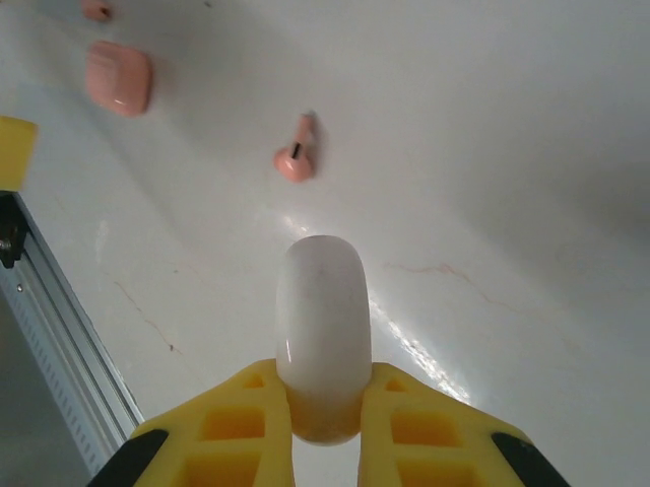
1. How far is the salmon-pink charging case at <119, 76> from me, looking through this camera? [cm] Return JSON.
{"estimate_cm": 25.8}
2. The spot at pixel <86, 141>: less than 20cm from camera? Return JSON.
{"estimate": false}
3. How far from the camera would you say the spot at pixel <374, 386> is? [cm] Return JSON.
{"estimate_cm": 7.9}
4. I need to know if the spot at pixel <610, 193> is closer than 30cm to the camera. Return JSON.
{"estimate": true}
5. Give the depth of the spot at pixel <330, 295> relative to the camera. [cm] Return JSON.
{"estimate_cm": 8.0}
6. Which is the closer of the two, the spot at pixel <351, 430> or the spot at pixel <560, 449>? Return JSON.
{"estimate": "spot at pixel <351, 430>"}
